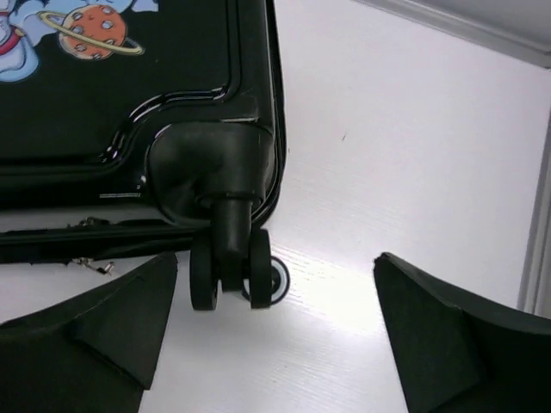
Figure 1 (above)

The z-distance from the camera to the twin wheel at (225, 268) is 20 centimetres.
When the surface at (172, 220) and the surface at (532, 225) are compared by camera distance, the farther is the surface at (532, 225).
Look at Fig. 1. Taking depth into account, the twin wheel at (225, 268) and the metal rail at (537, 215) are 45 centimetres apart.
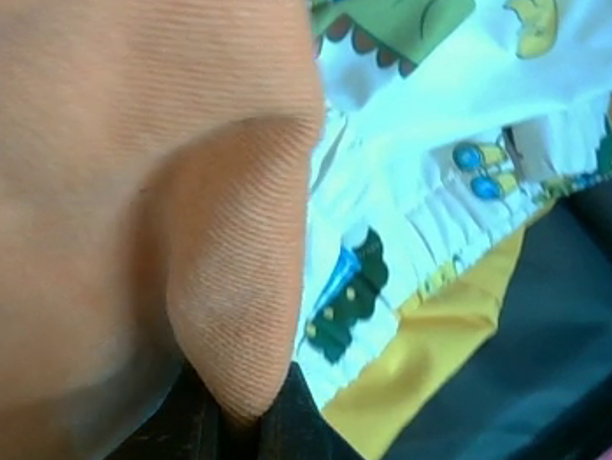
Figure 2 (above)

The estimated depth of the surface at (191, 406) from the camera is 11 centimetres.
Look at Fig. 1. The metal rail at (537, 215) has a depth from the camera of 45 centimetres.
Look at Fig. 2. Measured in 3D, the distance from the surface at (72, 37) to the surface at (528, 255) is 25 centimetres.
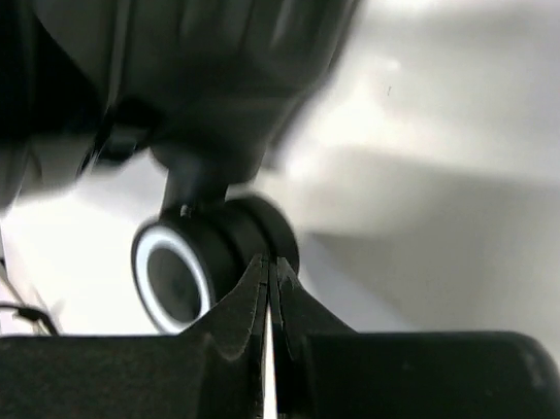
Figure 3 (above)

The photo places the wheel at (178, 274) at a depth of 15 centimetres.
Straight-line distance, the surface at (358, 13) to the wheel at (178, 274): 11 centimetres.
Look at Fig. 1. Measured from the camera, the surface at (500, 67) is 49 centimetres away.
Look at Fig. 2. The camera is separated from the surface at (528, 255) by 32 centimetres.
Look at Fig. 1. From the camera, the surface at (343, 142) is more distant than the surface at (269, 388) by 7 centimetres.
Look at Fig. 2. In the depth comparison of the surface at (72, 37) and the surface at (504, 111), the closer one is the surface at (72, 37).
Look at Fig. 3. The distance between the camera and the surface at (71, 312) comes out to 41 centimetres.
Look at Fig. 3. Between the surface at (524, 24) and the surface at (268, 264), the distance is 10 centimetres.
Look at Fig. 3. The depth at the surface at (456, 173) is 12 centimetres.
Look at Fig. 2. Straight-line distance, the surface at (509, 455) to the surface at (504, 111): 14 centimetres.
